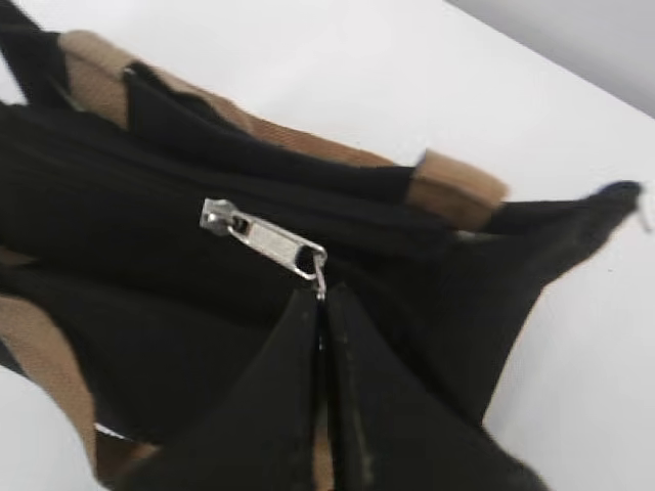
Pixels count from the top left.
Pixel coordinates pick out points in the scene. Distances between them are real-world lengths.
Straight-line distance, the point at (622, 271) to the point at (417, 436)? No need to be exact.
28 cm
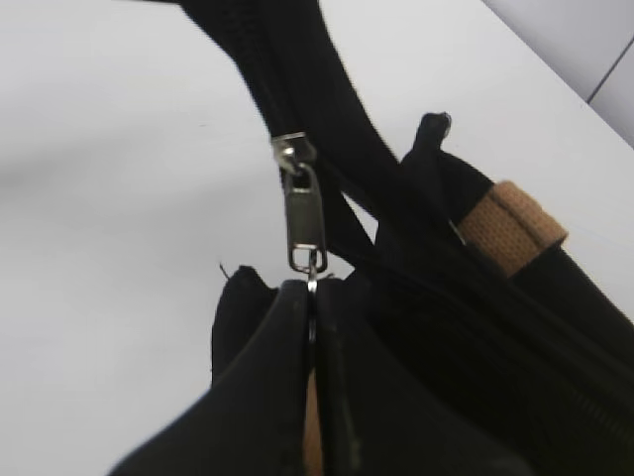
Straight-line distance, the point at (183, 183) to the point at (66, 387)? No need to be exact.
15 cm
